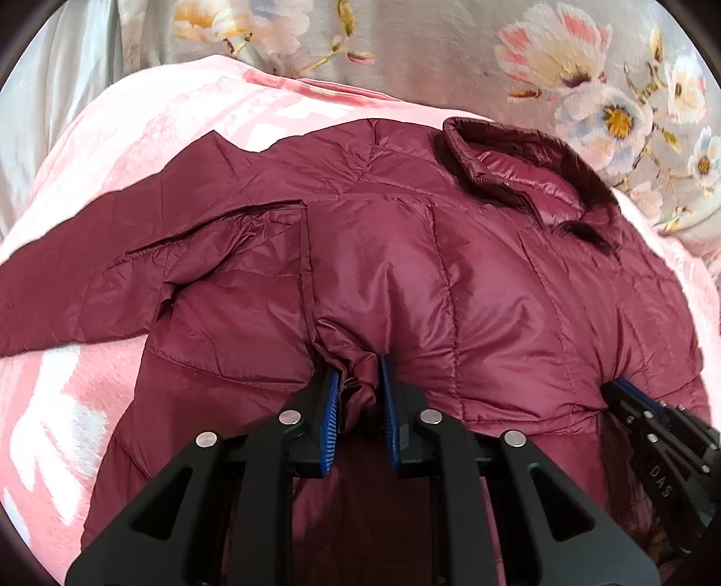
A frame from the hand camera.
1. At what distance from the camera does point <296, 359> appear, in millimeters?
113
2. I'd like the distance from the camera to the maroon quilted puffer jacket at <406, 271>. Measure in millimeters. It may not be in the frame, in which case answer "unknown".
124
